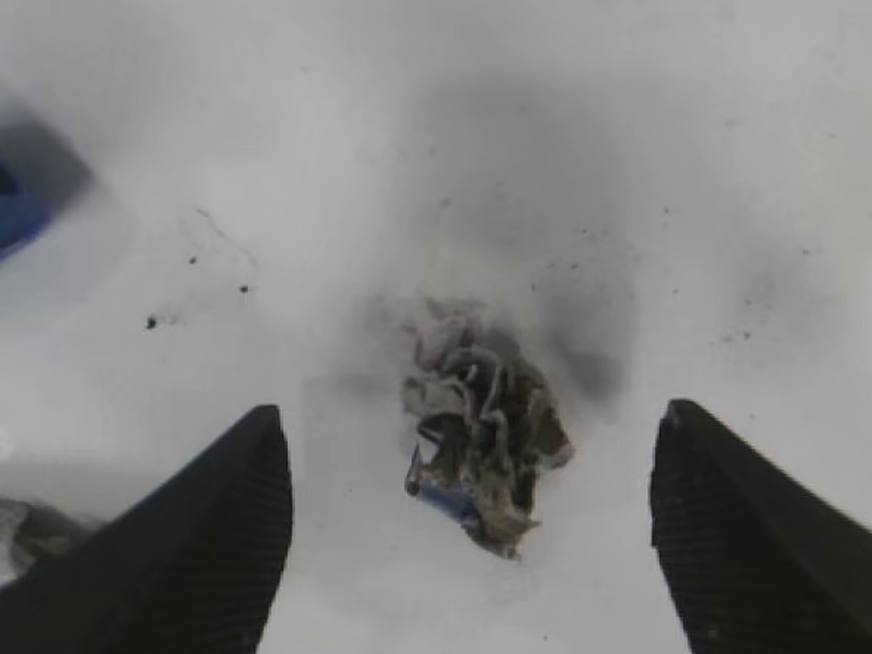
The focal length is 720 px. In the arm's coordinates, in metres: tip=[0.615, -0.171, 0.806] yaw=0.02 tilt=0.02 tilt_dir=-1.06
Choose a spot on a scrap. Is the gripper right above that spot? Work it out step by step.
Scrap: at (478, 442)
Where the gripper would land: (468, 423)
Error right in the image: about 0.002 m
Error up in the image: about -0.002 m
Image right, in the arm's axes = (cos(yaw), sin(yaw)) = (cos(0.02), sin(0.02)) = (1.000, 0.020)
Image up, in the arm's axes = (-sin(yaw), cos(yaw)) = (-0.020, 1.000)
Move = error right * image right + error up * image up = 0.002 * (1.000, 0.020) + (-0.002) * (-0.020, 1.000) = (0.002, -0.002) m
Target = tip + move = (0.615, -0.171) + (0.002, -0.002) = (0.617, -0.173) m
Length of the move = sqrt(0.002^2 + (-0.002)^2) = 0.003 m
Lined up (within 0.02 m)? 0.003 < 0.02, so yes
